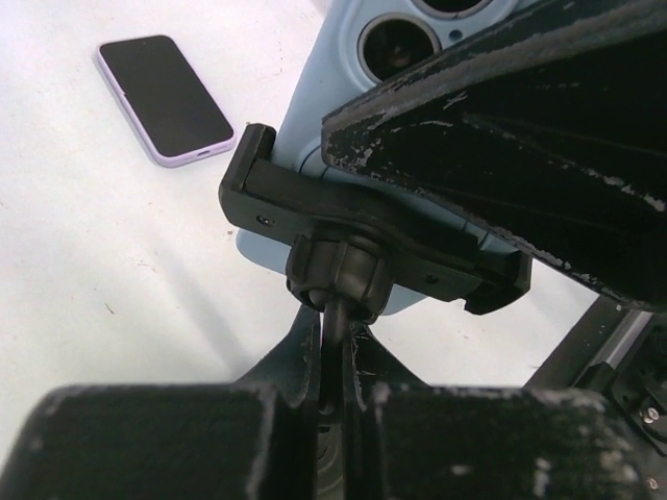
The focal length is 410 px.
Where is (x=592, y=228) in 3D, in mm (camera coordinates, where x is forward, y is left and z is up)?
(85, -54, 5)

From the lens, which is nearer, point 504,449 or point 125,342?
point 504,449

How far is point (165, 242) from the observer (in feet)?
1.037

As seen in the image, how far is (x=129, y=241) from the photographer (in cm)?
30.9

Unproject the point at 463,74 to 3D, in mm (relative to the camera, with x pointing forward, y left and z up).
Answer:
(74, -23, 33)

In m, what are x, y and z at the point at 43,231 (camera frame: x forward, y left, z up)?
(0.293, 0.214, 0.016)

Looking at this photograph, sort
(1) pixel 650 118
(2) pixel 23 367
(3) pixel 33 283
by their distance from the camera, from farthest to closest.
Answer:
1. (3) pixel 33 283
2. (2) pixel 23 367
3. (1) pixel 650 118

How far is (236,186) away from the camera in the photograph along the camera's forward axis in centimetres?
12.0

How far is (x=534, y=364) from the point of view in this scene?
0.362m

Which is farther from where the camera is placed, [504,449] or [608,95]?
[608,95]

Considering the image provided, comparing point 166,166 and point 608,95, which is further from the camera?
point 166,166

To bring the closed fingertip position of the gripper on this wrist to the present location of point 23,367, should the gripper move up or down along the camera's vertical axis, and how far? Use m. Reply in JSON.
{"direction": "down", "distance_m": 0.053}

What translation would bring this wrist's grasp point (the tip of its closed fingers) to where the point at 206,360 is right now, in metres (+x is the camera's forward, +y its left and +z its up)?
(0.135, 0.090, -0.058)

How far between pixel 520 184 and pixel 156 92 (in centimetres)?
37.6

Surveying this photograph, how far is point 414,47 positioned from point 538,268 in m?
0.385

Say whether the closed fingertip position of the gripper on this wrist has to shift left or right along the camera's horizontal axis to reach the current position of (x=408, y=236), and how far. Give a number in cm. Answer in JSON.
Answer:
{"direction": "right", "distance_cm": 2.3}

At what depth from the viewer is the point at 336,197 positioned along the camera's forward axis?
0.393 feet

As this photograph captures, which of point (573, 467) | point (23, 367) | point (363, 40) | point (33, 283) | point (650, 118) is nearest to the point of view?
point (573, 467)

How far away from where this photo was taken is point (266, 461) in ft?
0.117

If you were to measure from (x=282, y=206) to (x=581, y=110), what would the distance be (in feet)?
0.253

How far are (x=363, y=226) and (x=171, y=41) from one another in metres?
0.396

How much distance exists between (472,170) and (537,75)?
0.023 meters

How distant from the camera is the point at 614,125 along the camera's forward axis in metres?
0.069

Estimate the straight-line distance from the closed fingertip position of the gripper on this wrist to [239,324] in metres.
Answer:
0.173

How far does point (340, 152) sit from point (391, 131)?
0.016 meters

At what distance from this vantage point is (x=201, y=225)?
331mm

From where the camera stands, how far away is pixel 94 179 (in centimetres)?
32.4
